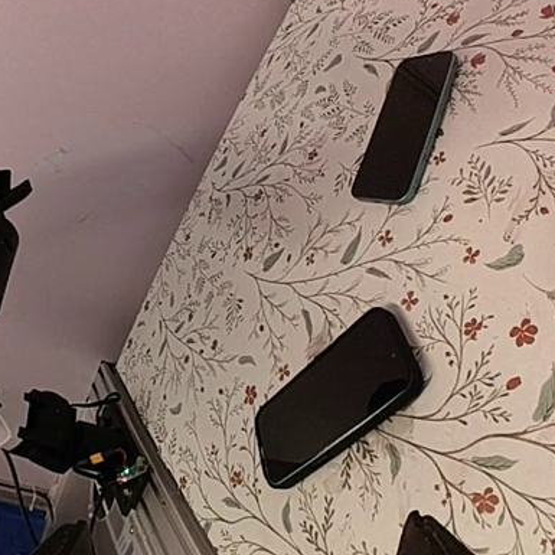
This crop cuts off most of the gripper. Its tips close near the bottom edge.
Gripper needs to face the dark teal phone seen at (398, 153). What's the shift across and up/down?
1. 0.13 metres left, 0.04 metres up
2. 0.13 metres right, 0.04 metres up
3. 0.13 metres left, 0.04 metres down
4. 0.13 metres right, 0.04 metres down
2.

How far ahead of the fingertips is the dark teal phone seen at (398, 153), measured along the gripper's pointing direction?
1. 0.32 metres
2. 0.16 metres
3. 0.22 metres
1.

